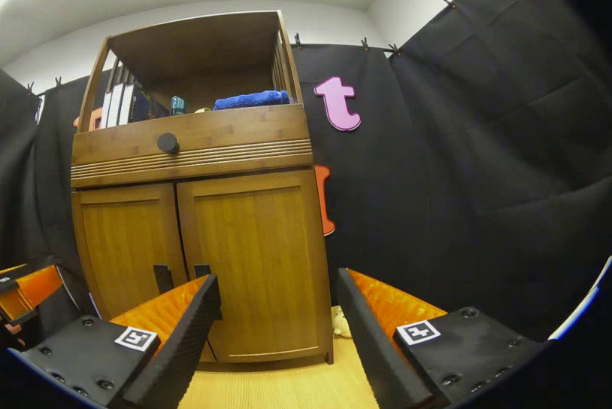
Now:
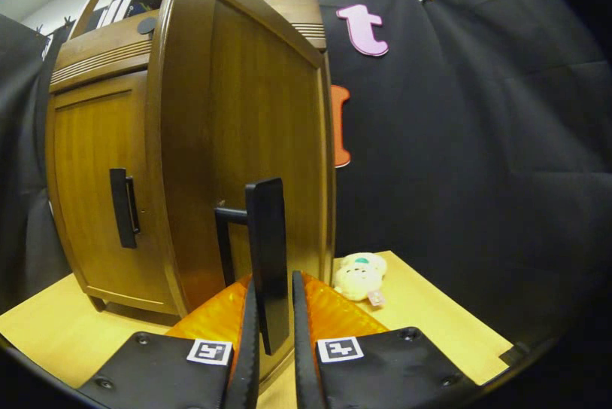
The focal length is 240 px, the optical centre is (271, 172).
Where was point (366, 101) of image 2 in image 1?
[344, 175]
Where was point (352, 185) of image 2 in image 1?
[338, 250]
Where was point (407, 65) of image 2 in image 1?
[378, 133]
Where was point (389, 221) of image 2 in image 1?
[374, 272]
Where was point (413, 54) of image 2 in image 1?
[383, 121]
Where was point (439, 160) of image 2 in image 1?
[413, 213]
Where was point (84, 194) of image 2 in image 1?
[124, 277]
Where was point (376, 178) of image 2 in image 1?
[358, 239]
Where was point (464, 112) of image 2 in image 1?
[432, 167]
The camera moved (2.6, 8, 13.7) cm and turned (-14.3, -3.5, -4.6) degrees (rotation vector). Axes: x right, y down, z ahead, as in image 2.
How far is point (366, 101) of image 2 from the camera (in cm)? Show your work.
In image 1: (344, 175)
Lens distortion: too large to triangulate
Depth by eye ≈ 72.4 cm
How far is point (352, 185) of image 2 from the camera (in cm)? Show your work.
In image 1: (338, 250)
Lens distortion: too large to triangulate
Depth by eye ≈ 76.4 cm
